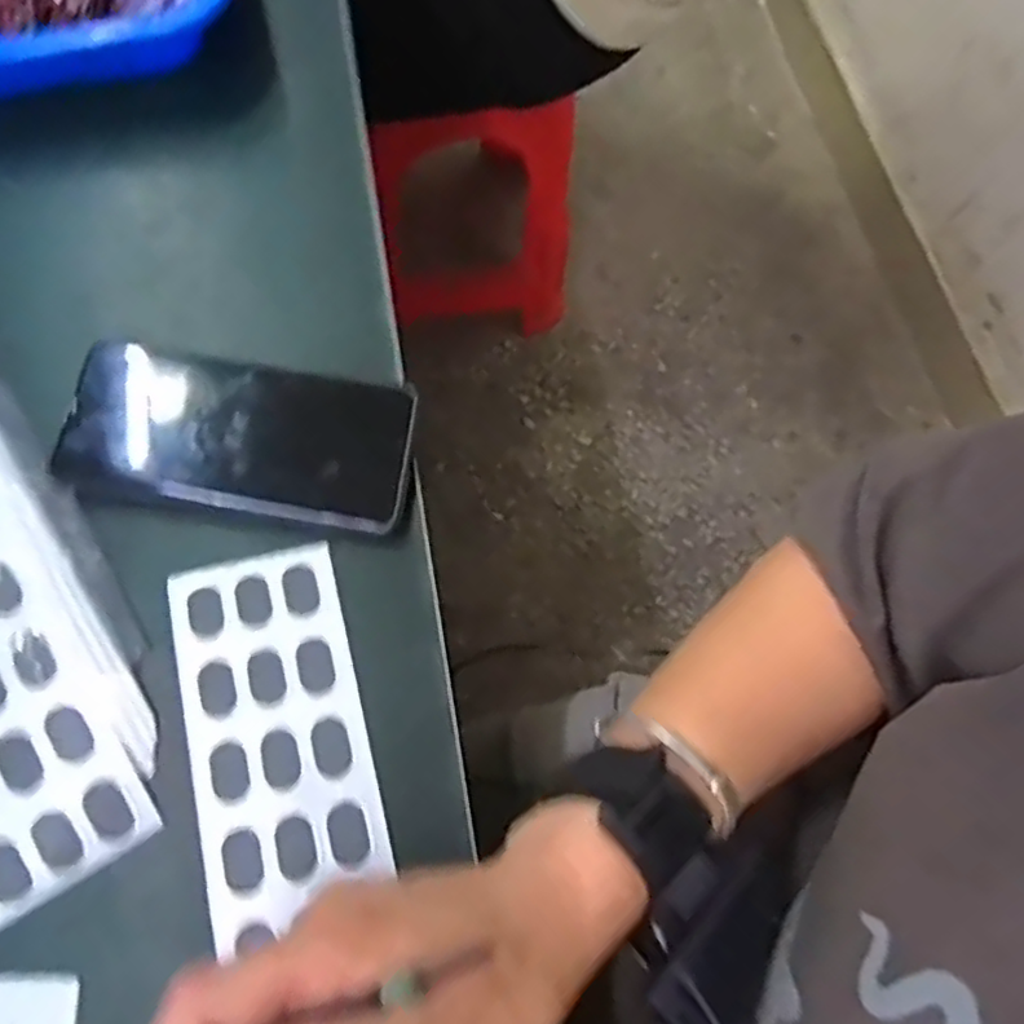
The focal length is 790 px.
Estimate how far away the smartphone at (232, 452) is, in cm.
37.3
